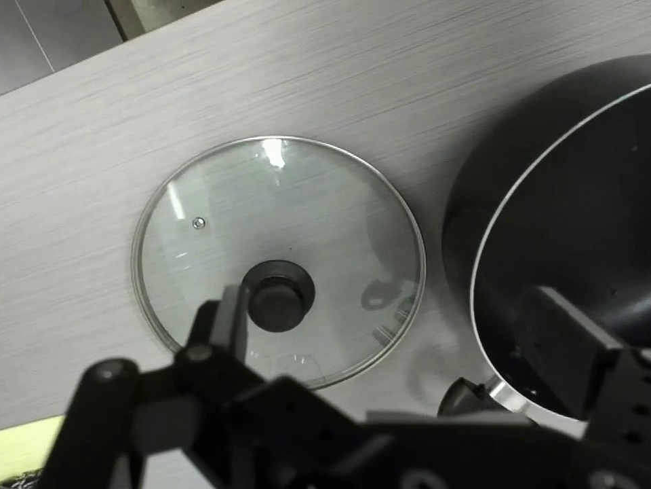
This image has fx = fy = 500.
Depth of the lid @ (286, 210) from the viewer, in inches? 15.8
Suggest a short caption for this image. Glass lid beside a dark pan
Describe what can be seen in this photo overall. A round glass lid with a black knob and a metal rim lies next to a dark pan with a handle, which is cut off by the right edge. Both are on a pale grey streaked surface. Dark gripper parts stretch across the bottom of the view, and a bit of yellow shows in the lower left corner.
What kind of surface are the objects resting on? They are resting on a light grey surface with a fine, streaky grain.
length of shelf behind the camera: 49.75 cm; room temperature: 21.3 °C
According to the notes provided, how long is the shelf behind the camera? The shelf behind the camera is 49.75 cm long.
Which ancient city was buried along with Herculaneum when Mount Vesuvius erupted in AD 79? Pompeii
